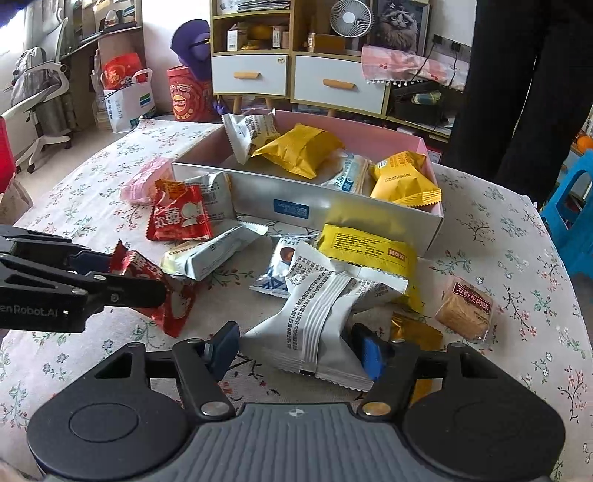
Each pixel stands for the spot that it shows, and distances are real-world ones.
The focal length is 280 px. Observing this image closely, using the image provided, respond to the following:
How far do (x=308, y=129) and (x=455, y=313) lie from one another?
0.823 feet

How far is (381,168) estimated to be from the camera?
24.7cm

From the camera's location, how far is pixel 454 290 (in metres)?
0.18

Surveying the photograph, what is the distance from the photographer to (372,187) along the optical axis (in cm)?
26.8

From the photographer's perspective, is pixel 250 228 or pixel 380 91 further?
pixel 380 91

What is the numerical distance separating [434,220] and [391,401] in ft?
0.58

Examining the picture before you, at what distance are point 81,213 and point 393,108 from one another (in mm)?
1034

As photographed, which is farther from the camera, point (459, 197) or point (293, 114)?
point (293, 114)

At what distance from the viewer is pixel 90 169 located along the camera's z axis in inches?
13.50

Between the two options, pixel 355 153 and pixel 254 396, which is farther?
pixel 355 153

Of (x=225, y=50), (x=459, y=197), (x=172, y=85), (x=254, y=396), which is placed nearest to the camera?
(x=254, y=396)

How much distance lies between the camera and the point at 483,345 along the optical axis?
0.550 feet

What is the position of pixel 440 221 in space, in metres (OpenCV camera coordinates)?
(0.113, -0.033, 0.197)

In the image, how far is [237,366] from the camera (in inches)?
6.04

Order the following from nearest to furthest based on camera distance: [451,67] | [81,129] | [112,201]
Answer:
1. [112,201]
2. [451,67]
3. [81,129]

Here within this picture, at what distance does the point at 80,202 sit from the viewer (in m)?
0.28

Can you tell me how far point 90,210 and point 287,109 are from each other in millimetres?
1071

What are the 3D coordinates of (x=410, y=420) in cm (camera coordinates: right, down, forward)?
(2.4, 3.4, 4.9)

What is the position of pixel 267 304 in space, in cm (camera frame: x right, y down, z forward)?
(-2.1, 2.9, 18.6)

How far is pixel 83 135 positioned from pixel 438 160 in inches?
87.34

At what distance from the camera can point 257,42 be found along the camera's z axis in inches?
36.60

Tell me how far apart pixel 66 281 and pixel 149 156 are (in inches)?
13.28

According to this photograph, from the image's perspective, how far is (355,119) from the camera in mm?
1002
